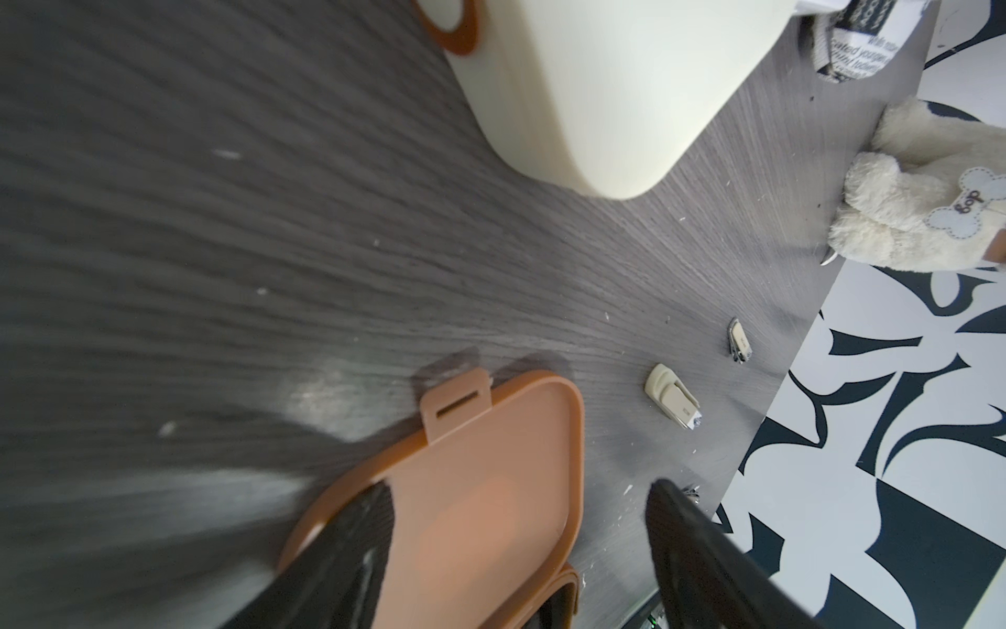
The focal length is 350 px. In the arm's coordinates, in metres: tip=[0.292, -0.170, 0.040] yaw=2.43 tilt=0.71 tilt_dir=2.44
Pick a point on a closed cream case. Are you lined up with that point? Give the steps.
Closed cream case: pixel (600, 81)
Going straight down, the gripper lands at: (467, 452)
Error right in the image ≈ 0.017 m
Error up in the image ≈ 0.092 m
Image right, in the arm's axes = (cos(yaw), sin(yaw)) = (cos(2.43), sin(2.43)) = (-0.757, 0.653)
Image up, in the arm's axes = (-sin(yaw), cos(yaw)) = (-0.653, -0.757)
Move = error right × image right + error up × image up = 0.017 × (-0.757, 0.653) + 0.092 × (-0.653, -0.757) = (-0.073, -0.059) m
New position = tip + move = (0.292, -0.170) + (-0.073, -0.059) = (0.219, -0.229) m
Length of the move = √((-0.073)² + (-0.059)²) = 0.094 m
Lined up (within 0.02 m)? 0.094 ≥ 0.02, so no
